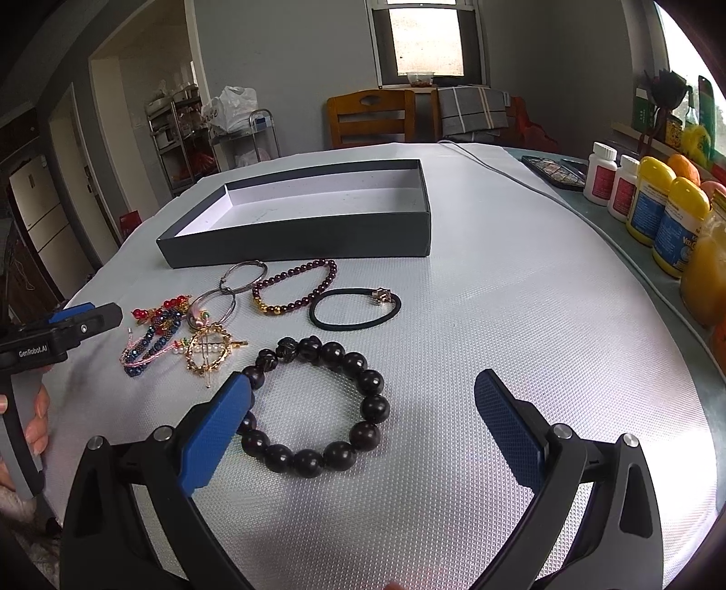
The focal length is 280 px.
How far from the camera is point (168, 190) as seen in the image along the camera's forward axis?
6.790ft

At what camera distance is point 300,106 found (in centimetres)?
111.8

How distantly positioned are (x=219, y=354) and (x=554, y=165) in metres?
0.598

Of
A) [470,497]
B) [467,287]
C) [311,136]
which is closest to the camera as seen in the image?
[470,497]

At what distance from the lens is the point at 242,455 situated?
120 millimetres

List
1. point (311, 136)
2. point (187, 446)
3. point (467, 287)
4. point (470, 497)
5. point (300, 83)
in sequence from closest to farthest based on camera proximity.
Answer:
point (187, 446)
point (470, 497)
point (467, 287)
point (300, 83)
point (311, 136)

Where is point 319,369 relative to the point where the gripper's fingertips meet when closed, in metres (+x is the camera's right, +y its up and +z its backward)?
(-0.024, -0.005, -0.029)

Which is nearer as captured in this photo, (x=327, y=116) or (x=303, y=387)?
(x=303, y=387)

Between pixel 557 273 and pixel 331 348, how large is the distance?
194 mm

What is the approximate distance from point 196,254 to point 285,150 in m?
1.263

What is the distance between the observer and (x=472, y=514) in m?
0.086

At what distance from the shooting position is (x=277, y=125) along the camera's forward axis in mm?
1178

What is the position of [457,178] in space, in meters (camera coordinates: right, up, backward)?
(0.145, 0.177, -0.371)

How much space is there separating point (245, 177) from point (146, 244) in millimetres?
273

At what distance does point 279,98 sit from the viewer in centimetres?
108.4

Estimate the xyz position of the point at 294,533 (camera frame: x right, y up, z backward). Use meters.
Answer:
(-0.029, -0.105, -0.089)

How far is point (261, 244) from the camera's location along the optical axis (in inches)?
9.52

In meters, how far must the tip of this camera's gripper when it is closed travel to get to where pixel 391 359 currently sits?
0.034

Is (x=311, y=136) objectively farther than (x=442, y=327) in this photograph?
Yes

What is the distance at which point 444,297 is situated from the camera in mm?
191

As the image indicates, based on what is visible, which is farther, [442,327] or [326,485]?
[442,327]

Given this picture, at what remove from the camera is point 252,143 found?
1.131m

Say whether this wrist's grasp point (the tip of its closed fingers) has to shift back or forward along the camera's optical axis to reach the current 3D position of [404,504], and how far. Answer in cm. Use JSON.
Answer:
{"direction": "back", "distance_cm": 3.3}

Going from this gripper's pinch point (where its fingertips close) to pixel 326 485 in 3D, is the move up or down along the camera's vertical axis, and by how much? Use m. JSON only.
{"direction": "down", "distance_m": 0.050}

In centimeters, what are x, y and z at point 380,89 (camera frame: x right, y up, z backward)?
(9.1, 93.1, -99.5)

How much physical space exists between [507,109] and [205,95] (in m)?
1.531

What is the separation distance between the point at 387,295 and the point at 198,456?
15.6 centimetres
